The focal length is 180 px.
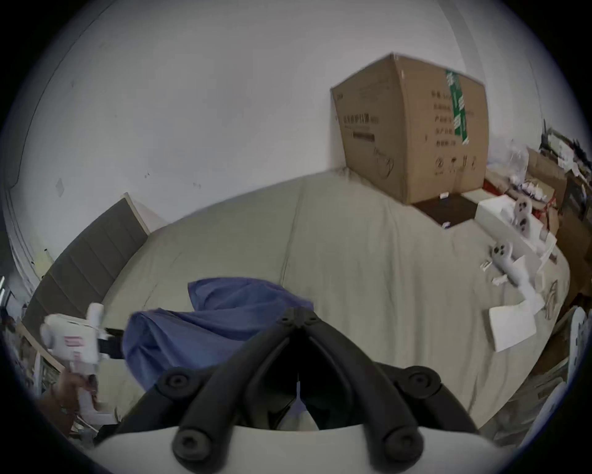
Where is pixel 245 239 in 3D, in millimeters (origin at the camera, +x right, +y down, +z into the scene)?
(-167, 9, 567)

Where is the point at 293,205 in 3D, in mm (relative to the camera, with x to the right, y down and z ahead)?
(-10, -124, 686)

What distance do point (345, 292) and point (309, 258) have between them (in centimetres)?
12.9

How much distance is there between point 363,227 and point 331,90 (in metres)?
0.841

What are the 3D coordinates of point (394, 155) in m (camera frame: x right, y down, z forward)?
(0.327, -0.272, 0.479)

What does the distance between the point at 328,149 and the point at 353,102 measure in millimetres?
367

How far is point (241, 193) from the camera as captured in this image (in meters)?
1.029

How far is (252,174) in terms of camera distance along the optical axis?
3.212 ft

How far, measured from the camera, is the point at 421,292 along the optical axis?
0.263m

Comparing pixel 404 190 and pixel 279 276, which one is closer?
pixel 279 276

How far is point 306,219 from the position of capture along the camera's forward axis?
572 mm

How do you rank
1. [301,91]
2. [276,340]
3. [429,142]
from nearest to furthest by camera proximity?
[276,340], [429,142], [301,91]

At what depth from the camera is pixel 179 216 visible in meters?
1.047

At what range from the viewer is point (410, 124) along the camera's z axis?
0.361 m

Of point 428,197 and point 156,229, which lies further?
point 156,229

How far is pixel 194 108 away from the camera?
700 millimetres

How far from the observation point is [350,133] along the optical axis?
30.03 inches

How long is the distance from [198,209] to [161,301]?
2.553ft

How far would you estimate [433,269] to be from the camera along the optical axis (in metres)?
0.291

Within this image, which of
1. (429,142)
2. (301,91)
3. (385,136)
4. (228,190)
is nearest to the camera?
(429,142)

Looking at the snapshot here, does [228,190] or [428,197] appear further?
[228,190]

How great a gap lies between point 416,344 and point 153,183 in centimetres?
143.7

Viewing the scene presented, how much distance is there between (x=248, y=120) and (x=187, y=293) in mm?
888
